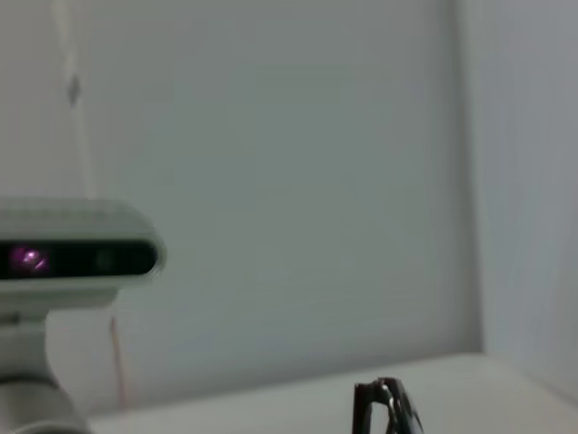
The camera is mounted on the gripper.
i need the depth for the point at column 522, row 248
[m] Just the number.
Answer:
0.83
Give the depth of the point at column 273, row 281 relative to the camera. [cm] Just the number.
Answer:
88
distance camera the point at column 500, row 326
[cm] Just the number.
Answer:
90
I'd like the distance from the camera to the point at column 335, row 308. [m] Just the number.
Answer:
0.90
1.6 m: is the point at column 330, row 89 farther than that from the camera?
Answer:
no
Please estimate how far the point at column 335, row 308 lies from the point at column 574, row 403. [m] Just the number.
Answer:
0.27
